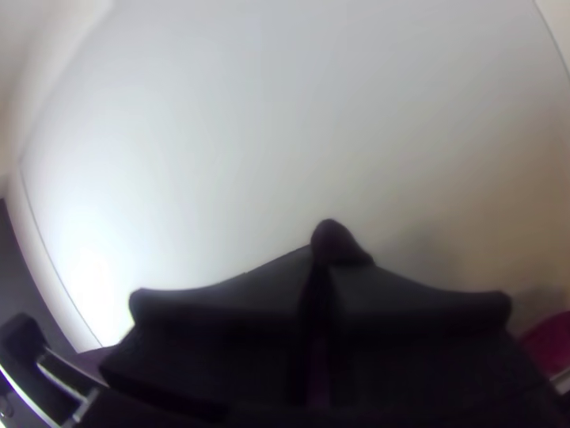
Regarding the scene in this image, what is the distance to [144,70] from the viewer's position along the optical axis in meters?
0.324

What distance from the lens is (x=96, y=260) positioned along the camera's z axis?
0.414 m

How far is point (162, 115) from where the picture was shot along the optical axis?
31.7 cm

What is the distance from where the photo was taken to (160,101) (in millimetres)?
317

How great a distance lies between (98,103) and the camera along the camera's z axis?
0.361 meters
